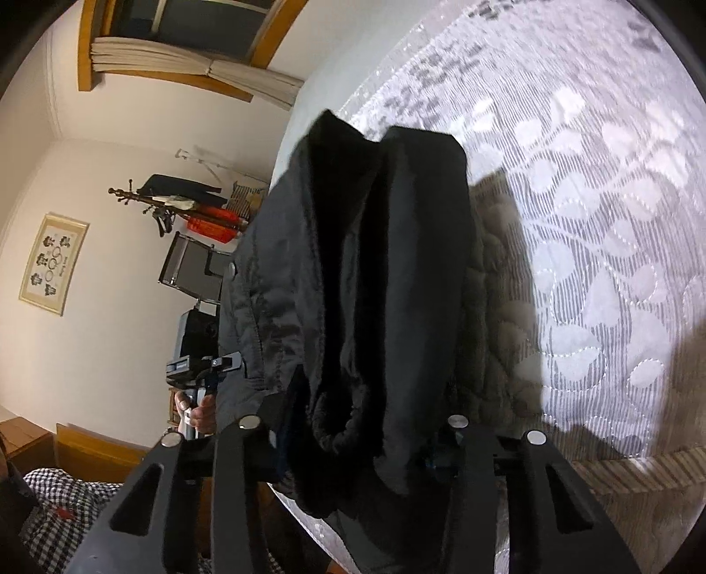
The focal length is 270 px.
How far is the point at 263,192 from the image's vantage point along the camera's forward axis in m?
2.387

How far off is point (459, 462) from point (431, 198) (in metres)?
0.090

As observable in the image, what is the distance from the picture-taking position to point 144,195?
1573mm

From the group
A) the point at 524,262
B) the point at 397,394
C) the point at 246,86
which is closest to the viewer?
the point at 397,394

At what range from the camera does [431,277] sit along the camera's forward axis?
0.287ft

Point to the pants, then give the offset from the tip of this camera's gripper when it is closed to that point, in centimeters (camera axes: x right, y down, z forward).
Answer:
(375, 265), offset (0.7, -4.9, -3.2)

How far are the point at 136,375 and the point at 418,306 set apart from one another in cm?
237.7

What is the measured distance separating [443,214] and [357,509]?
0.130 meters

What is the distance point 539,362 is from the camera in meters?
0.092

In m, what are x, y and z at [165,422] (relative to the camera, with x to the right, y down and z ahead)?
(-1.526, 0.997, 1.662)

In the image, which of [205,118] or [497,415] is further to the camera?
[205,118]

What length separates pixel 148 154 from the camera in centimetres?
178.5

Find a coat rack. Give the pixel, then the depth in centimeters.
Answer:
(151,200), 161.0 centimeters

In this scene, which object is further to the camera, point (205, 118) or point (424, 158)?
point (205, 118)

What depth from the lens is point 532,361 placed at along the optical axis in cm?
9.5

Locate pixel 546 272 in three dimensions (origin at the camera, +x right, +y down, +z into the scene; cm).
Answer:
(8.5, -1.3, 9.6)

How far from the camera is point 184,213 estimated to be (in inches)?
70.26

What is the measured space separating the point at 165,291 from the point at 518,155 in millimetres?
2347

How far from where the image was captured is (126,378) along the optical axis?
5.032 ft
